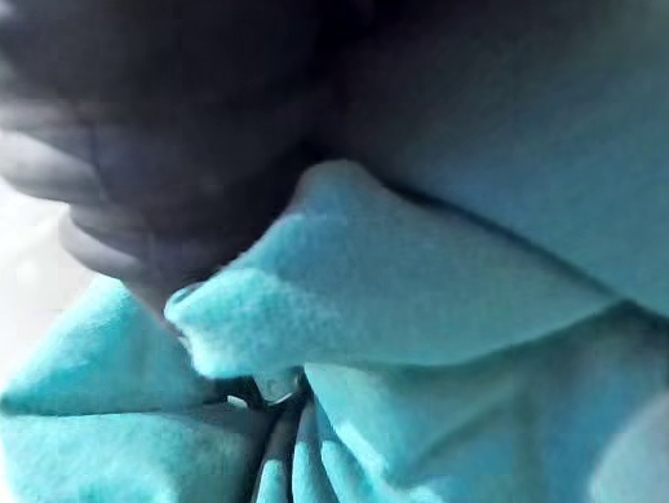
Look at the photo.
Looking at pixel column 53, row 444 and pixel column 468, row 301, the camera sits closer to pixel column 468, row 301.
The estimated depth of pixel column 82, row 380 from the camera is 7.8 cm.
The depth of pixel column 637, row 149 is 4.8 cm.
